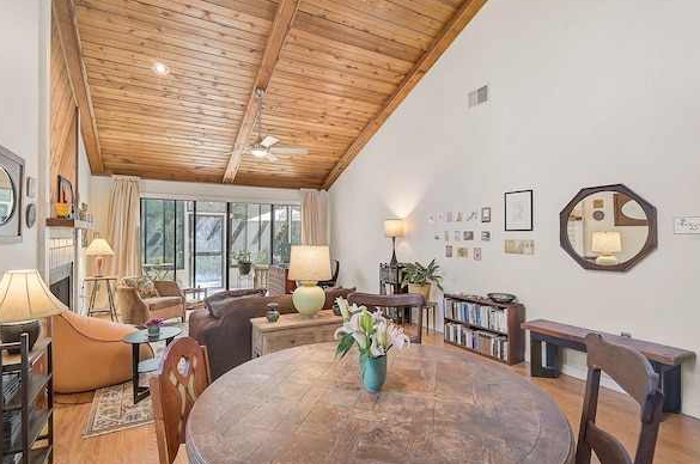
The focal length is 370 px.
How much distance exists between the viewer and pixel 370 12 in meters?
4.45

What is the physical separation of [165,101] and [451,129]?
3978 millimetres

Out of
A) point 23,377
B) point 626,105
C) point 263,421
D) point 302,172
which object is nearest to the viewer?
point 263,421

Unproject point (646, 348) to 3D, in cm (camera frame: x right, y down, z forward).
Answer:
(223, 88, 280)

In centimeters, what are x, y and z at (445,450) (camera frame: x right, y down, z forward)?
(25, 57, 96)

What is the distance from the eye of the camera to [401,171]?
5.94 meters

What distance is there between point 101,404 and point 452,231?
4074mm

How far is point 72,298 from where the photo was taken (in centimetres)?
477

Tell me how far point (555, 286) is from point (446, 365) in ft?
8.47

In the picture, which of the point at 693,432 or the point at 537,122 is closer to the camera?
the point at 693,432

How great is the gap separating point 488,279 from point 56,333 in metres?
4.24

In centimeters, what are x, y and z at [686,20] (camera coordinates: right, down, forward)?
(248, -156, 278)

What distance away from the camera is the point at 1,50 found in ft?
7.72

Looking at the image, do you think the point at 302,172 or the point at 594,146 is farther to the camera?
the point at 302,172

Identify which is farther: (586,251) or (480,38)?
(480,38)

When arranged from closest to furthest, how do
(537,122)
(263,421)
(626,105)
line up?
(263,421) → (626,105) → (537,122)

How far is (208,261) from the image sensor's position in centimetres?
752

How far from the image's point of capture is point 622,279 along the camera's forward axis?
3.16m

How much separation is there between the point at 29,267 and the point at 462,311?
4.14 m

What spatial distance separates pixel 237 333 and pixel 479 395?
246cm

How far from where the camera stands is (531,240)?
388cm

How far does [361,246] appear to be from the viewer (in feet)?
23.3

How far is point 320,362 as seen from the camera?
1643 mm
